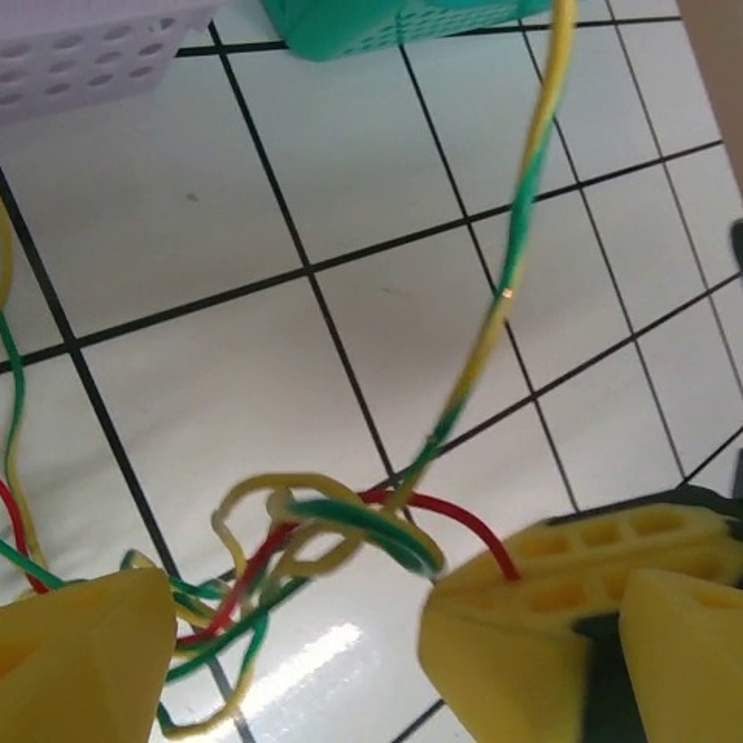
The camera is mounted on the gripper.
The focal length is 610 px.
gripper-frame vertical shift to the teal basket at (321, 30): 9 cm up.
the teal basket at (321, 30) left/right from fingers: 3 cm to the left.
jaw tips to the teal basket at (321, 30) forward along the gripper's pointing direction: 22 cm.
